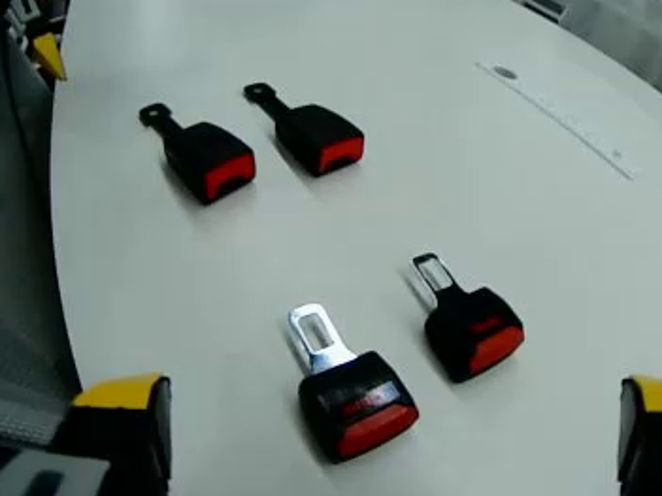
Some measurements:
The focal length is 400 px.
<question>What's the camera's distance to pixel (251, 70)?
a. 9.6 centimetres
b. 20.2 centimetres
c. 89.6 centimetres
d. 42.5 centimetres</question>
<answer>d. 42.5 centimetres</answer>
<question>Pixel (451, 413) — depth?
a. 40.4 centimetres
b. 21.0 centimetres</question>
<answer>b. 21.0 centimetres</answer>
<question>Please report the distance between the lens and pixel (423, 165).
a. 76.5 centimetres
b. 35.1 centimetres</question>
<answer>b. 35.1 centimetres</answer>
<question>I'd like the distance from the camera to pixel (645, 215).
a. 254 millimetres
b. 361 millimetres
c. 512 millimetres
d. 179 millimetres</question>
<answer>b. 361 millimetres</answer>
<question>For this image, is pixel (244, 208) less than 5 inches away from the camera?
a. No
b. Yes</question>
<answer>a. No</answer>
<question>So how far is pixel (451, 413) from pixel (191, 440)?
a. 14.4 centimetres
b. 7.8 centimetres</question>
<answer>a. 14.4 centimetres</answer>
